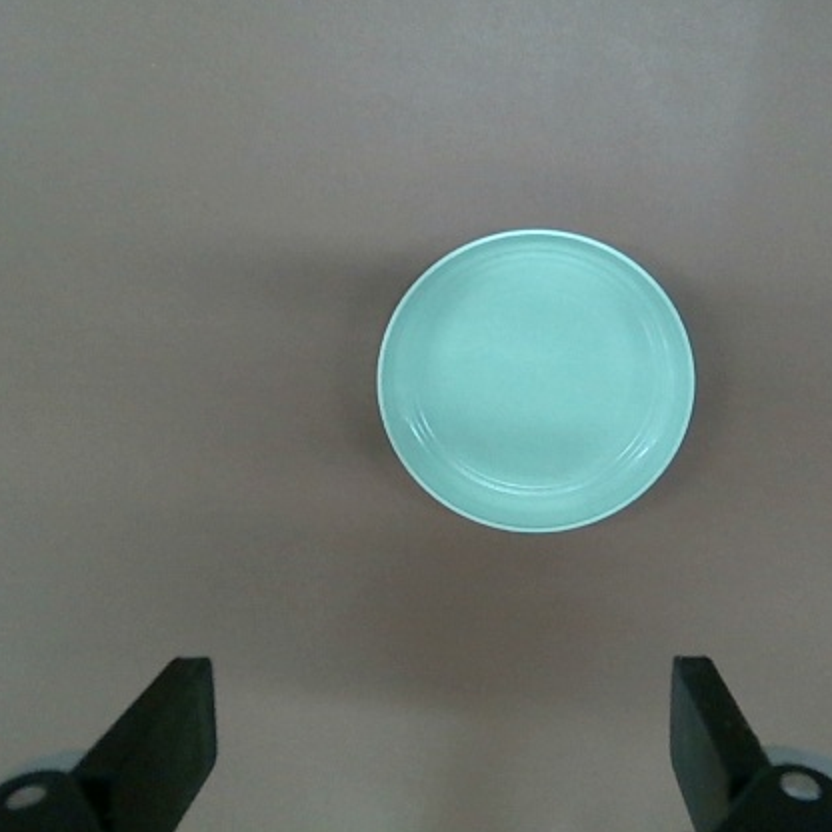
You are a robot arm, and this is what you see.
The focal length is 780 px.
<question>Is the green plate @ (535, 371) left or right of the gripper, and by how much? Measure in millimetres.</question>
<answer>That's 36 millimeters right.</answer>
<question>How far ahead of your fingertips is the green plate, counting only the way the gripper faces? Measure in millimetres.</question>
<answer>Approximately 342 millimeters.</answer>
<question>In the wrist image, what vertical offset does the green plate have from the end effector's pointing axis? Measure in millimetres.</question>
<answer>Should be 39 millimeters up.</answer>
